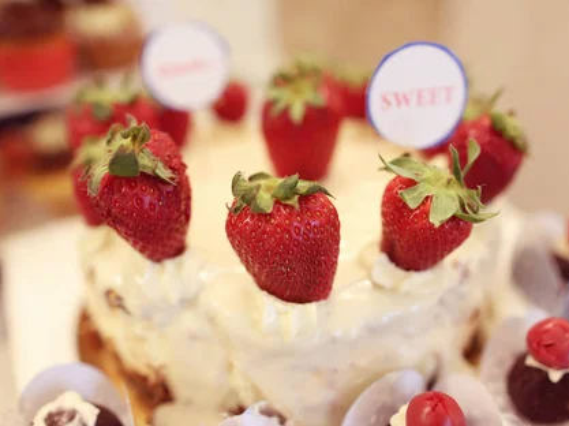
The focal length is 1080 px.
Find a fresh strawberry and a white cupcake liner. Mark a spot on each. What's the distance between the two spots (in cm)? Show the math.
Fresh strawberry: pixel (142, 190), depth: about 38.1 cm
White cupcake liner: pixel (380, 417), depth: about 41.2 cm
Gap in the image plane: about 12.0 cm
Depth gap = 41.2 - 38.1 = 3.1 cm
Straight-line distance = sqrt(gap in the image plane^2 + depth gap^2) = sqrt(12.0^2 + 3.1^2) = 12.4 cm
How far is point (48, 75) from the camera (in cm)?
62.9
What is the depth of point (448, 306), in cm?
42.6
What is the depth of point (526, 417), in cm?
42.0
